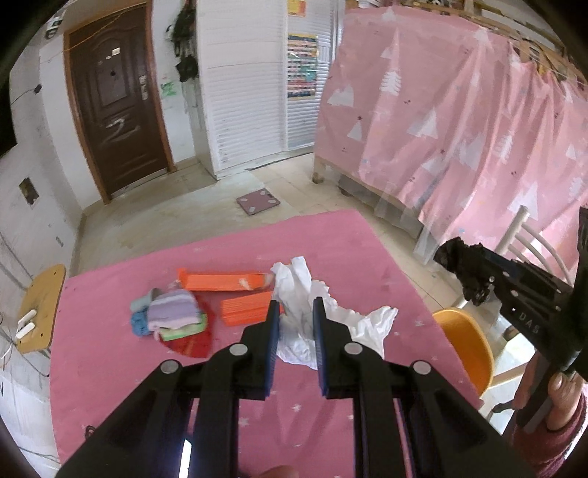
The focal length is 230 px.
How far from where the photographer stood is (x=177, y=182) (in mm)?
1879

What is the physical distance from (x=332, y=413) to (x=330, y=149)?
161.8cm

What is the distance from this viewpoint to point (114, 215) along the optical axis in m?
1.569

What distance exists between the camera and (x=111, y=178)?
5.371 ft

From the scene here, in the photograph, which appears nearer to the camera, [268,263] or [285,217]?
[268,263]

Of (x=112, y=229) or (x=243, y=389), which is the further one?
(x=112, y=229)

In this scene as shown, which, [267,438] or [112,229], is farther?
[112,229]

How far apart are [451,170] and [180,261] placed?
129.7 centimetres

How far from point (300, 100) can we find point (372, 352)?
2289mm

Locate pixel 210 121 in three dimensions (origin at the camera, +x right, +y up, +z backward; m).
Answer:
(-0.667, 1.011, -1.471)

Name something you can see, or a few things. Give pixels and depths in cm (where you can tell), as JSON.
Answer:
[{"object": "black crumpled bag", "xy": [459, 253], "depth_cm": 17.9}, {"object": "pink bench", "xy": [110, 367]}, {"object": "yellow chair", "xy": [467, 342], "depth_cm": 35.4}]

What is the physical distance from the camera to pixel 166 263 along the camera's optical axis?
301mm

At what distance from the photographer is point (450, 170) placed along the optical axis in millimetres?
962

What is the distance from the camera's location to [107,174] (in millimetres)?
1585

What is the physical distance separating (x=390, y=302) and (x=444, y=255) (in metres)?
0.101

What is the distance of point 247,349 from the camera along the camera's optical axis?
0.076m

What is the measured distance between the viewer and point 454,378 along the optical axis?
0.190 m

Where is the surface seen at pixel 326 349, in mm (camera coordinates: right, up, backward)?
(12, -37, -79)
